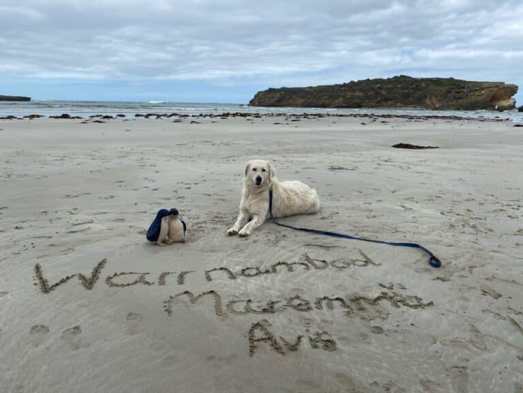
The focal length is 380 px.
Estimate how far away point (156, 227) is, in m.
4.078
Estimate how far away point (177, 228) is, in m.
4.168
